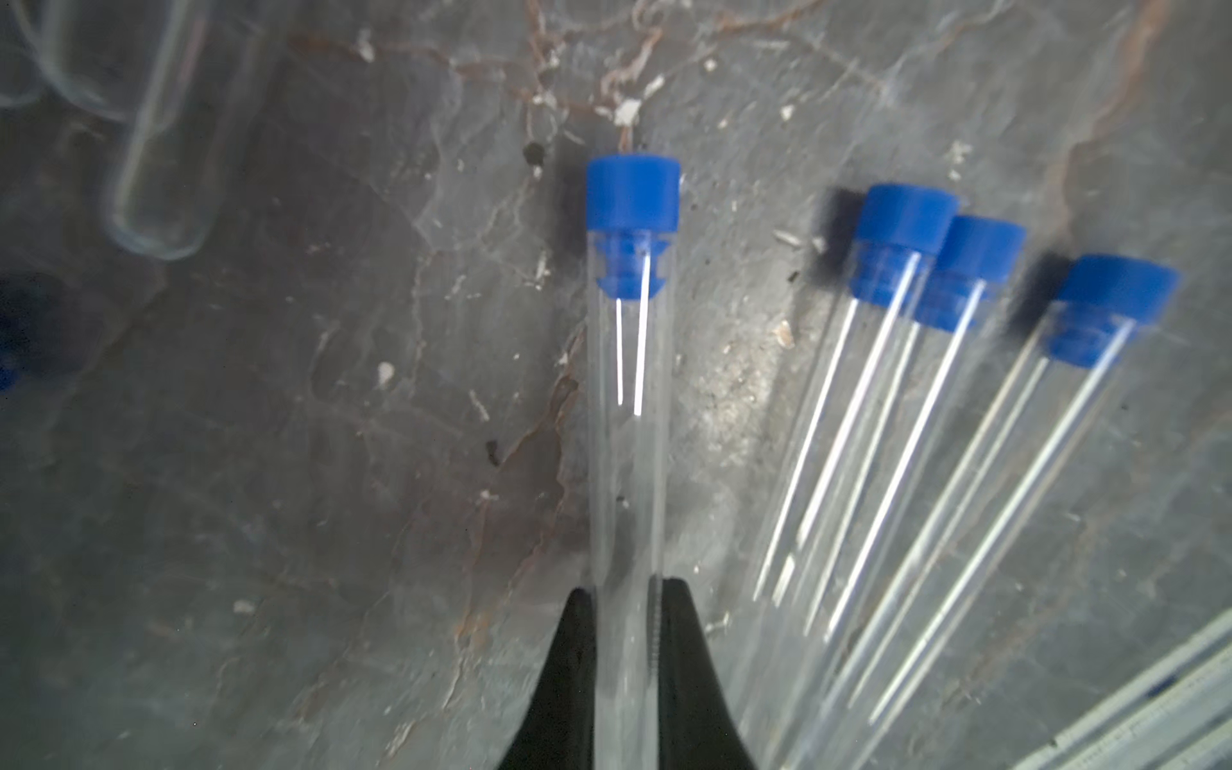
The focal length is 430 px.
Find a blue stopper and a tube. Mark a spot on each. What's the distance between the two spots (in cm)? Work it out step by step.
Blue stopper: pixel (626, 206), depth ≈ 7.5 cm
Tube: pixel (220, 43), depth ≈ 7.5 cm
Difference in the image plane ≈ 7.6 cm
Depth difference = 7.5 - 7.5 = 0.0 cm
Total distance = sqrt(difference in the image plane^2 + depth difference^2) = sqrt(7.6^2 + 0.0^2) = 7.6 cm
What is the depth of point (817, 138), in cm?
8.5
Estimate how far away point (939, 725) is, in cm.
13.2
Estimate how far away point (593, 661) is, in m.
0.074
